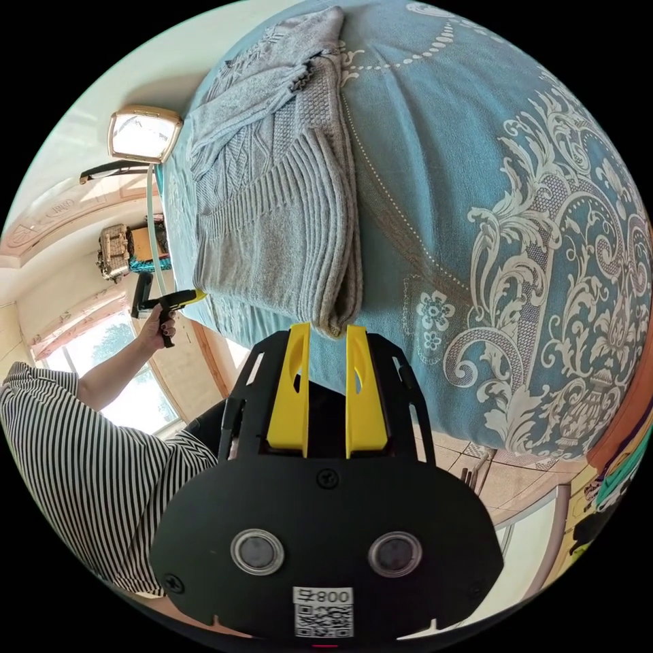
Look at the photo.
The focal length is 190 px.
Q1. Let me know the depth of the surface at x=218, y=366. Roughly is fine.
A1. About 387cm.

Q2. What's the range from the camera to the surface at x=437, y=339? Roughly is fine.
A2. About 20cm.

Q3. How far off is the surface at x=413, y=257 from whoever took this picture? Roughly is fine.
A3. About 19cm.

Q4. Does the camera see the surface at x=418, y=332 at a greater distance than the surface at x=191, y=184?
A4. No.

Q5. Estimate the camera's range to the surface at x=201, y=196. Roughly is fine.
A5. About 42cm.

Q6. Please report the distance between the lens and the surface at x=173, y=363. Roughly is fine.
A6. About 316cm.

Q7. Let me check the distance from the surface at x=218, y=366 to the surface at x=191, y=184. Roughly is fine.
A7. About 417cm.

